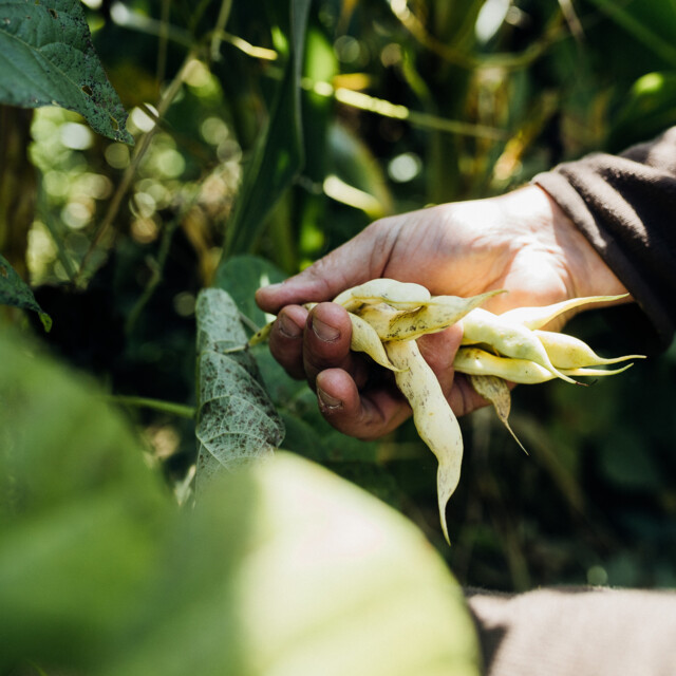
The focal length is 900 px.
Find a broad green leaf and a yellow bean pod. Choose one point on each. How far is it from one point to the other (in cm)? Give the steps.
Broad green leaf: at (229, 392), depth ≈ 46.9 cm
Yellow bean pod: at (429, 416), depth ≈ 46.7 cm
Difference in the image plane ≈ 10.4 cm
Depth difference = 46.9 - 46.7 = 0.2 cm
Straight-line distance = √(difference in the image plane² + depth difference²) = √(10.4² + 0.2²) = 10.4 cm
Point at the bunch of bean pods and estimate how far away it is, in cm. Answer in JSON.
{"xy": [474, 358], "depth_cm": 51.0}
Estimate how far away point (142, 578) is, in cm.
29.6
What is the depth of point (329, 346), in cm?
49.2
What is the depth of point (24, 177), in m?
0.581
